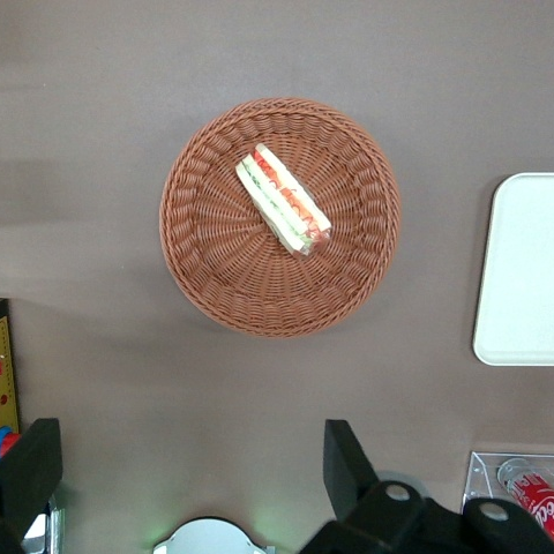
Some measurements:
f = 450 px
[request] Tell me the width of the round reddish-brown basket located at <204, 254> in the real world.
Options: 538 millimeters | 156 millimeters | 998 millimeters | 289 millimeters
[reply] 289 millimeters
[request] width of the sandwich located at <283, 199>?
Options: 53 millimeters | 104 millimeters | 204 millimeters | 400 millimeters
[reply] 53 millimeters
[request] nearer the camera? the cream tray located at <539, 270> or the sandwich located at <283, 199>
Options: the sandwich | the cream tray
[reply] the sandwich
